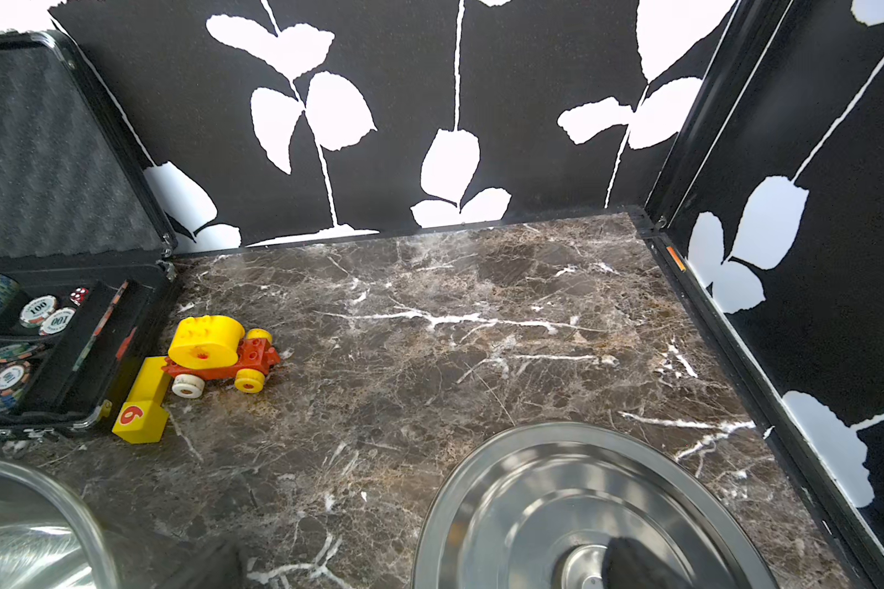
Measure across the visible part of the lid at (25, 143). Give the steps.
Actual span ≈ 24.9 cm
Endpoints: (15, 34), (36, 263)
Span in pixels = sqrt((36 - 15)^2 + (263 - 34)^2) = 230 px
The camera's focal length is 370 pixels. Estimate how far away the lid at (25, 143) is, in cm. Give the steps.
Depth = focal length * actual span / span in pixels = 370 * 24.9 / 230 = 40.1 cm
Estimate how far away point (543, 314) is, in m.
0.426
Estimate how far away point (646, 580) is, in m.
0.076
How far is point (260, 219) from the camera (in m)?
0.526
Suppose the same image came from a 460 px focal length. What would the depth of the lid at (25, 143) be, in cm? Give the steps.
Depth = focal length * actual span / span in pixels = 460 * 24.9 / 230 = 49.8 cm
